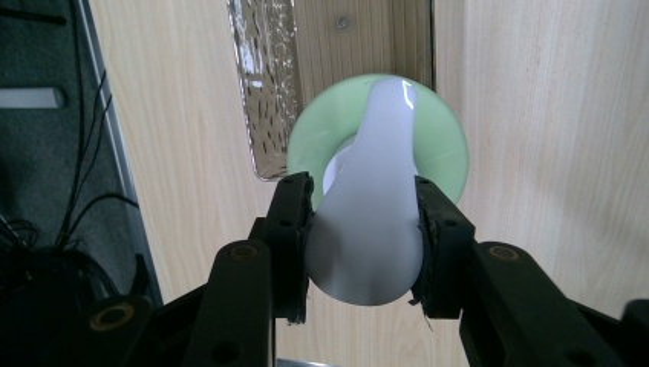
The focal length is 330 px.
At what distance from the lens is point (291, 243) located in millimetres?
78

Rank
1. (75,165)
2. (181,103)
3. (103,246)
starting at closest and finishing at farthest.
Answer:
(181,103), (75,165), (103,246)

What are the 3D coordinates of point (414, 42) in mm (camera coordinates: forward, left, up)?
(303, -82, 130)

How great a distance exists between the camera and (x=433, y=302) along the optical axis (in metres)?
0.08

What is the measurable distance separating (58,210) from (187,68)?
136.7 centimetres

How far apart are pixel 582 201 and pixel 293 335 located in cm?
37.2

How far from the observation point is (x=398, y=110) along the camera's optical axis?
0.401 ft

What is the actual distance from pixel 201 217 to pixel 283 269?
376 millimetres

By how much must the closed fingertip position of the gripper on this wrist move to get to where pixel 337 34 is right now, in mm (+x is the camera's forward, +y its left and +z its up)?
(201, -3, 149)

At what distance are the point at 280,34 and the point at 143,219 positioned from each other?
307 mm

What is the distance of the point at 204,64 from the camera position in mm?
358

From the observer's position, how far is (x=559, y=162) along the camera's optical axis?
1.019 feet

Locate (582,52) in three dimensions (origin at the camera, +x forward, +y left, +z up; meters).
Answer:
(0.279, -0.219, 0.111)

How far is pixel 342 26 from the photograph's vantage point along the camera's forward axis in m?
0.31

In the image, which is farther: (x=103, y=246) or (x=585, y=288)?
(x=103, y=246)

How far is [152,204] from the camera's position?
1.428ft

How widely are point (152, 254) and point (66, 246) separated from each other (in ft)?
4.17

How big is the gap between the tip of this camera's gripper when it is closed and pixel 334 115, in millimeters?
63

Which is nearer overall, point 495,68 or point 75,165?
point 495,68

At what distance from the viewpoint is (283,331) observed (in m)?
0.45

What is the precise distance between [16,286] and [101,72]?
0.88 metres

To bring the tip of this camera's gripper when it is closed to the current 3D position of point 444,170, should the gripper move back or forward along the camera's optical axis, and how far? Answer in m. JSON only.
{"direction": "forward", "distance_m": 0.048}

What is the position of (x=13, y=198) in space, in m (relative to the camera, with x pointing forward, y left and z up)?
(1.372, 1.296, -0.059)

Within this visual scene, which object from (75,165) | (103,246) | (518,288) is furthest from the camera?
(103,246)

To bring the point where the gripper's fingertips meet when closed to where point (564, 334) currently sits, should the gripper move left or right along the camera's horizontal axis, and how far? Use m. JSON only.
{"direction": "right", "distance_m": 0.027}

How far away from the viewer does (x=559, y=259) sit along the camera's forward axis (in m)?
0.34
